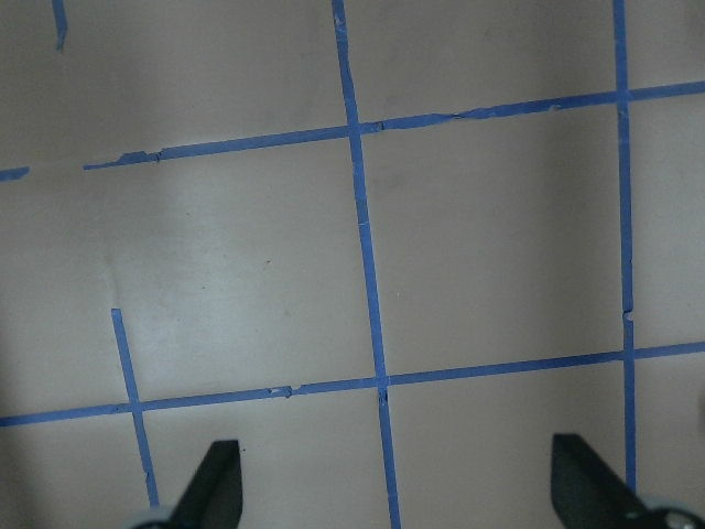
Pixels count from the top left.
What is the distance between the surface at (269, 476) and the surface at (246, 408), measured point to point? That's roughly 8 cm.
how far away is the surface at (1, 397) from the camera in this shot Roughly 52 cm from the viewpoint.
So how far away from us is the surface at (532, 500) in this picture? Roughly 52 cm.
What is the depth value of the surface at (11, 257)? 49 cm from the camera.
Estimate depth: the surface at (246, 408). It's 51 cm away.
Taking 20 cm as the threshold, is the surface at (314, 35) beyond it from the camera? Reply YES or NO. YES.
